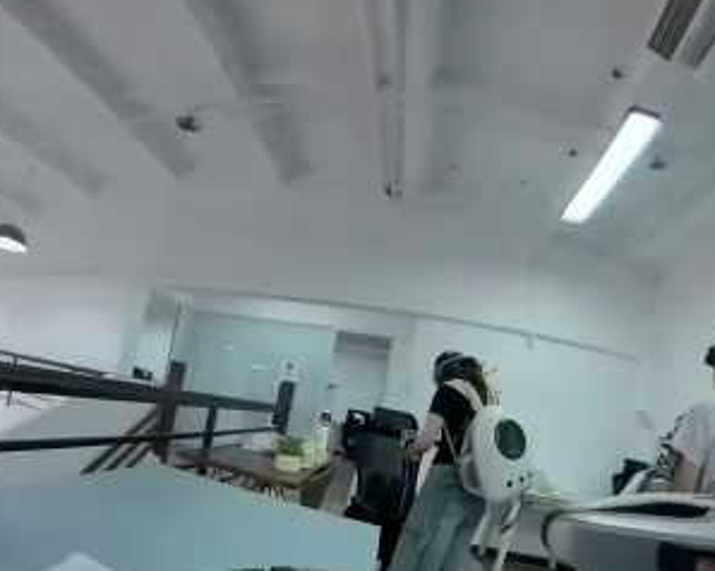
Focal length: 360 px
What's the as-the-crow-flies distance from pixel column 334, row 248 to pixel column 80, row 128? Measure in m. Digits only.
3.243
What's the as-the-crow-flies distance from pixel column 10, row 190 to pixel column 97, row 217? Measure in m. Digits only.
1.408
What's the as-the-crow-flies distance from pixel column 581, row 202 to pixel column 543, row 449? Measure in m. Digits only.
2.228
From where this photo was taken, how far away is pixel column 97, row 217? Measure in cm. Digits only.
453.9
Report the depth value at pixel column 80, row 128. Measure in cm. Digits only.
345.5
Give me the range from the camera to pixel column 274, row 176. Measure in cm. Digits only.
436.9
